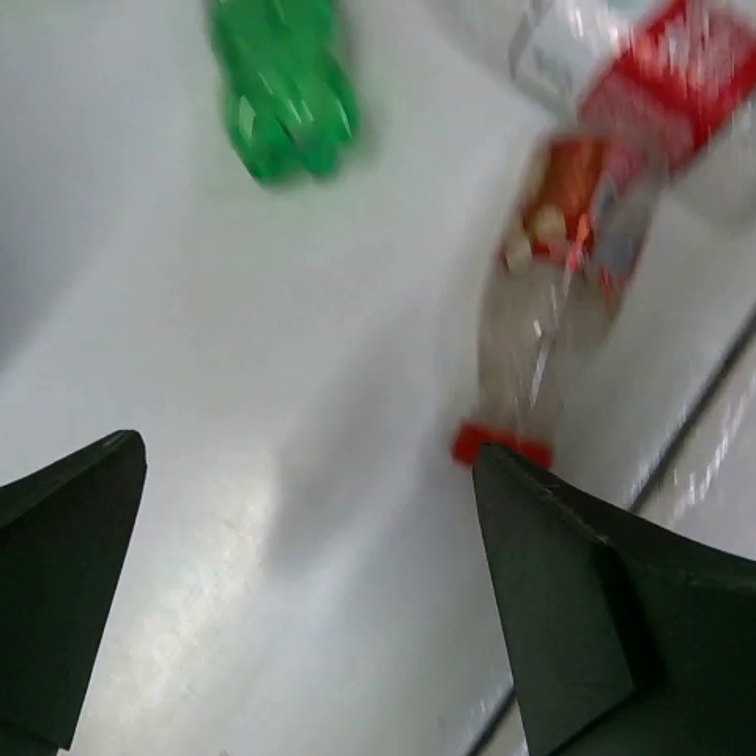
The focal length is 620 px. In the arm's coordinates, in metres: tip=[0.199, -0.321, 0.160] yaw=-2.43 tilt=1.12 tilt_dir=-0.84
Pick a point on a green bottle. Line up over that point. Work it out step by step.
Green bottle: at (290, 109)
Where the gripper would land: (330, 489)
Error right in the image ≈ -0.015 m
Error up in the image ≈ 0.153 m
Image right, in the arm's axes = (cos(yaw), sin(yaw)) = (cos(-2.43), sin(-2.43)) = (-0.757, -0.653)
Image up, in the arm's axes = (-sin(yaw), cos(yaw)) = (0.653, -0.757)
Move = error right × image right + error up × image up = -0.015 × (-0.757, -0.653) + 0.153 × (0.653, -0.757) = (0.111, -0.106) m
Target = tip + move = (0.199, -0.321) + (0.111, -0.106) = (0.310, -0.427) m
Length of the move = √(0.111² + (-0.106)²) = 0.153 m
Lined up to begin with (within 0.02 m)? 0.153 ≥ 0.02, so no
